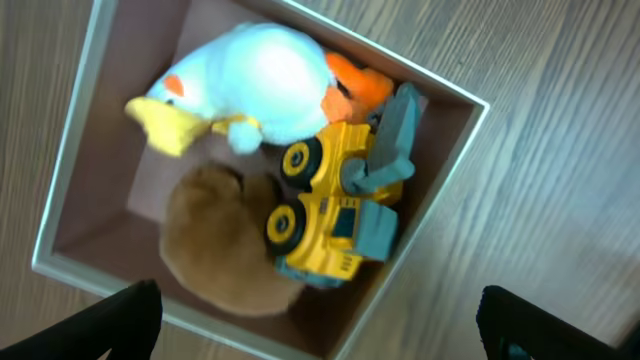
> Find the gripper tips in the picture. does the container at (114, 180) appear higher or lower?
Higher.
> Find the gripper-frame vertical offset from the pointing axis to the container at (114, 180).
Down: 3 cm.
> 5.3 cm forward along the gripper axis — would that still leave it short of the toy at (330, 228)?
Yep.
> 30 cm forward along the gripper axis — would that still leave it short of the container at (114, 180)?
Nope.
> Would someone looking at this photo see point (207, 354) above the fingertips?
Nope.
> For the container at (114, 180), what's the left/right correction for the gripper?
Left: 15 cm.
